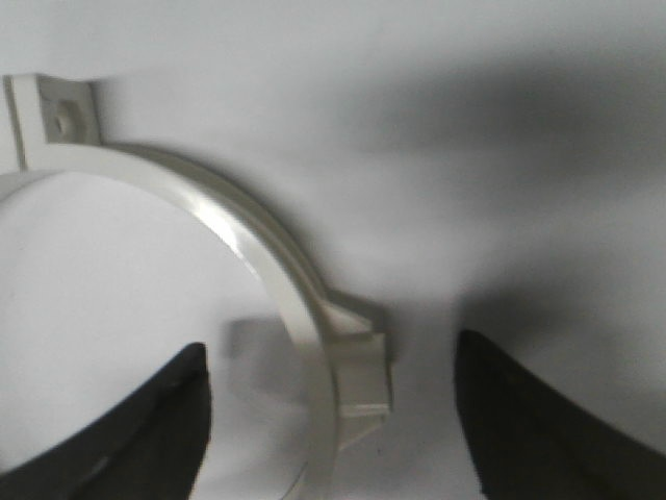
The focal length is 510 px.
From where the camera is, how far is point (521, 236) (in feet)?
0.380

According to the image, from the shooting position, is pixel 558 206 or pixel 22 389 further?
pixel 22 389

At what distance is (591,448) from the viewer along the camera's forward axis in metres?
0.070

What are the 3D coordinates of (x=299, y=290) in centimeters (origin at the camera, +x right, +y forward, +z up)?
(-0.7, 11.4, -1.2)

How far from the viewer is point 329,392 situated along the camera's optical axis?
11.3cm

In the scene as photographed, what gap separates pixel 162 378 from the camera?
0.312ft

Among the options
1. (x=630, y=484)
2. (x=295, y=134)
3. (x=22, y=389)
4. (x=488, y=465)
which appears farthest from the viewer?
(x=22, y=389)

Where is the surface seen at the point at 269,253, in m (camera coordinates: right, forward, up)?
(-0.013, 0.112, -0.003)

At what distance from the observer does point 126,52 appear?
0.121 m

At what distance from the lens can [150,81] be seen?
12.1 centimetres

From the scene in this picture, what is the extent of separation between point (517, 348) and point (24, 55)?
0.136 meters

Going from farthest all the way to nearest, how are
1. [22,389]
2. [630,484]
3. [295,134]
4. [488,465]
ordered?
[22,389]
[295,134]
[488,465]
[630,484]

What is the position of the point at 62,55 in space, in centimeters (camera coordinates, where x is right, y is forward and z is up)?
(-6.3, 12.3, 4.3)

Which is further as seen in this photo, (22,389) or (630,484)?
(22,389)

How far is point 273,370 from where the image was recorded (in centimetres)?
12.9

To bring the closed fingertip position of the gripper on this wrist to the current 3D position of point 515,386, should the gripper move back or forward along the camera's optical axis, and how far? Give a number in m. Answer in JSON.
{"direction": "back", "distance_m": 0.028}

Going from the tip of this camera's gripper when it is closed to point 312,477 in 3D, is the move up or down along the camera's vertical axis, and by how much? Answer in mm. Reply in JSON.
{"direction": "down", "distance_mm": 22}

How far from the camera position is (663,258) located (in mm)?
112

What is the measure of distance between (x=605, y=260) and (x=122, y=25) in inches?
4.79

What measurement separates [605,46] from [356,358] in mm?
84

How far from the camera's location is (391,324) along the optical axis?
12.3 centimetres

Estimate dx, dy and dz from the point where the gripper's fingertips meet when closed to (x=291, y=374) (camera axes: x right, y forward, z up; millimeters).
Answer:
(-12, 12, -2)

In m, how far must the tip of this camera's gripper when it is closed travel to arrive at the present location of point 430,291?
0.029

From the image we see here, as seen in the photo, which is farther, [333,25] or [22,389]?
[22,389]

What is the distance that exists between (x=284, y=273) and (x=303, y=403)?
0.038 metres

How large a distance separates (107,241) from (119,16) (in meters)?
0.054
